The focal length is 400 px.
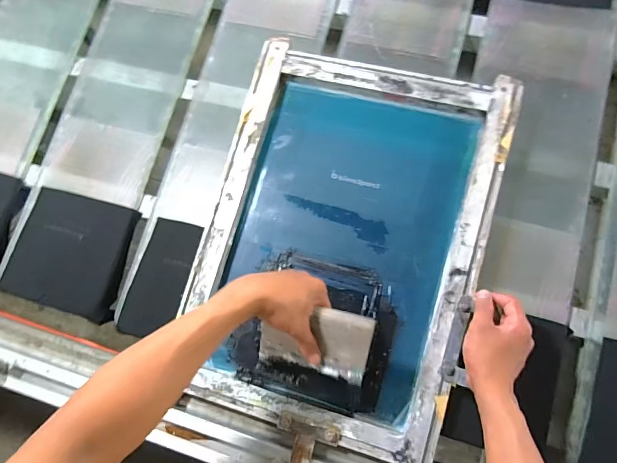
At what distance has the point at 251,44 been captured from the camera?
0.71 m

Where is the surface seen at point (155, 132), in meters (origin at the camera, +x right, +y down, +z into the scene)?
(-0.262, -0.169, 0.684)

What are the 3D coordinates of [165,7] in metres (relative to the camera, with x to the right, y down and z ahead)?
(-0.259, -0.402, 0.736)

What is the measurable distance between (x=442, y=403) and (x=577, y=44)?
0.58 m

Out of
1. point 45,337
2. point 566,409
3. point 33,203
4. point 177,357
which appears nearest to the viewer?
point 177,357

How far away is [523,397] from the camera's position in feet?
1.77

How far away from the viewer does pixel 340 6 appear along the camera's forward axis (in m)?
0.72

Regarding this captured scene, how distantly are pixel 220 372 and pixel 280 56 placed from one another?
19.25 inches

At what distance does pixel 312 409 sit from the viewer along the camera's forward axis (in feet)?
1.71

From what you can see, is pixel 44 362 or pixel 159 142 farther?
pixel 159 142

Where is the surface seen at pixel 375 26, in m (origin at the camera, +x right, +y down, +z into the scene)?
(0.111, -0.340, 0.693)

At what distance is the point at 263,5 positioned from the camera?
712 mm

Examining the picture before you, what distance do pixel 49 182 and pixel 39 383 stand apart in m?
0.33

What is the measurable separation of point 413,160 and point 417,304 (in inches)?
8.28

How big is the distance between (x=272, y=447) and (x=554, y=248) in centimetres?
48.6

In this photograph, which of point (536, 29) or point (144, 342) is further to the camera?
point (536, 29)

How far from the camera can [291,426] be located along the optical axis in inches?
20.09

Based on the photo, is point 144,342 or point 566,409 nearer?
point 144,342

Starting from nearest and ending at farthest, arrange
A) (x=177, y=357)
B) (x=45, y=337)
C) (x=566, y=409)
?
(x=177, y=357)
(x=566, y=409)
(x=45, y=337)

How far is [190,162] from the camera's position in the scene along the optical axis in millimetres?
663

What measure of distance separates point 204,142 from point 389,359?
454 mm

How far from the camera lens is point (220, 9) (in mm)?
732

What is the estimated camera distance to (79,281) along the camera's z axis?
0.62 meters
